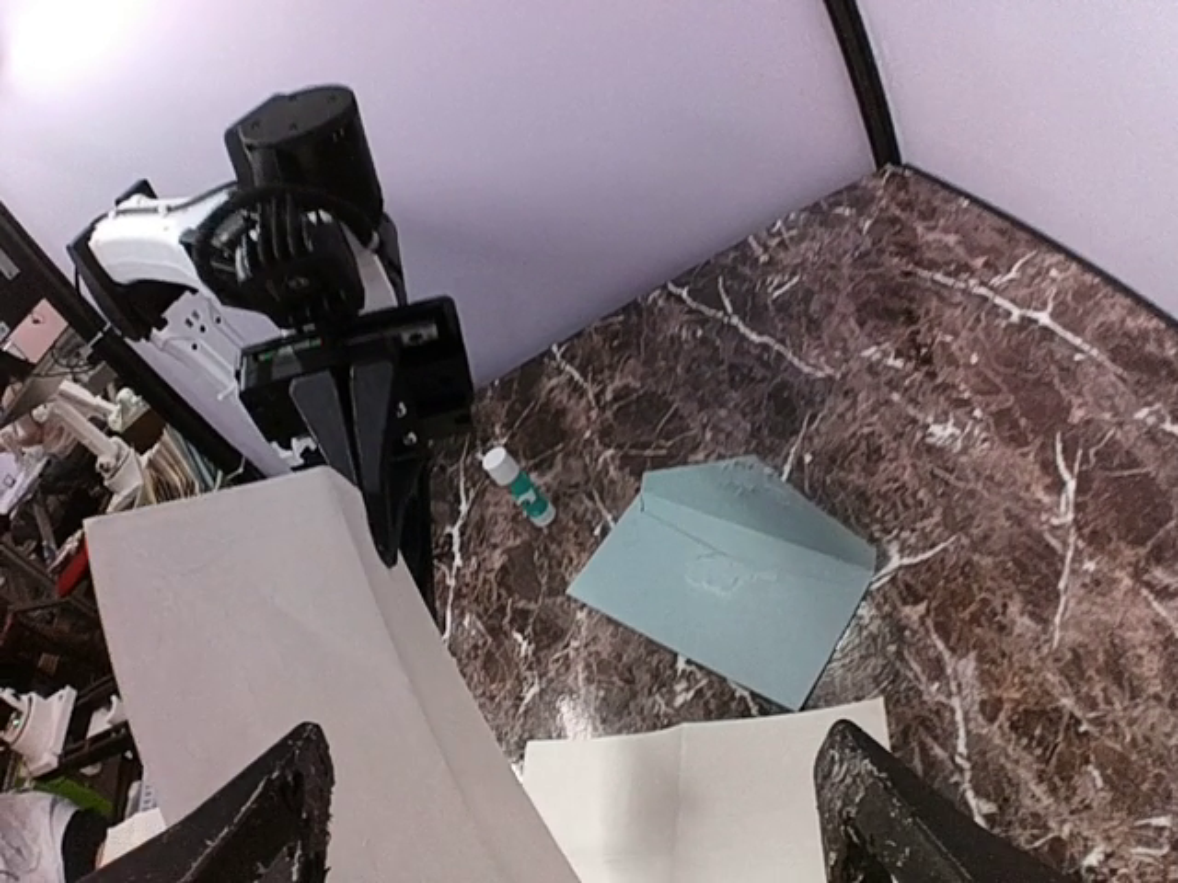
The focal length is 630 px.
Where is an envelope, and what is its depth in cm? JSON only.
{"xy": [722, 565], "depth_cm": 45.5}
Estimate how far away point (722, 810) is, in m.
0.33
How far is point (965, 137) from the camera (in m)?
0.56
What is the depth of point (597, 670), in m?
0.45
